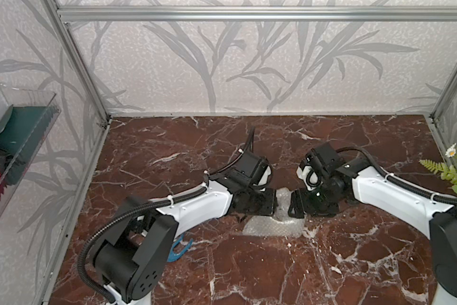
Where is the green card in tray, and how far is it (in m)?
(29, 129), 0.696 m
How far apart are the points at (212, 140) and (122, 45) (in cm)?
40.0
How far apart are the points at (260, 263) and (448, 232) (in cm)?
52.1
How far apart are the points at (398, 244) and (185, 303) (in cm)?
57.0
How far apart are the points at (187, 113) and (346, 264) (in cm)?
73.4
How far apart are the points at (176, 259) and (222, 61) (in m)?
0.61
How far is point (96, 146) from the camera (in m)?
1.21
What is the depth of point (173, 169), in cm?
108.8
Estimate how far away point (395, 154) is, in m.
1.14
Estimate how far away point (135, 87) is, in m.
1.18
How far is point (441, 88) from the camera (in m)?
1.19
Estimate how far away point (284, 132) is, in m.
1.18
